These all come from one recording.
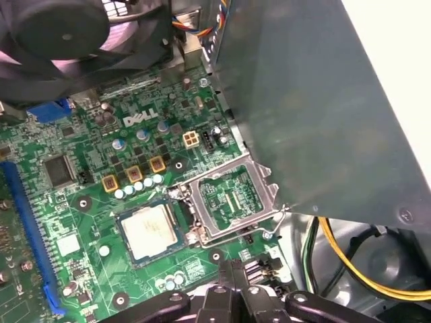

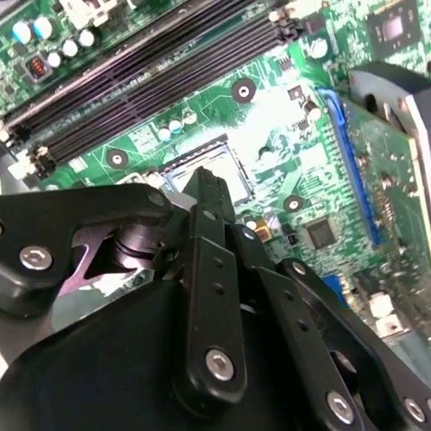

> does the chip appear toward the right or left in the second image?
right
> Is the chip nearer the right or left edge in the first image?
left
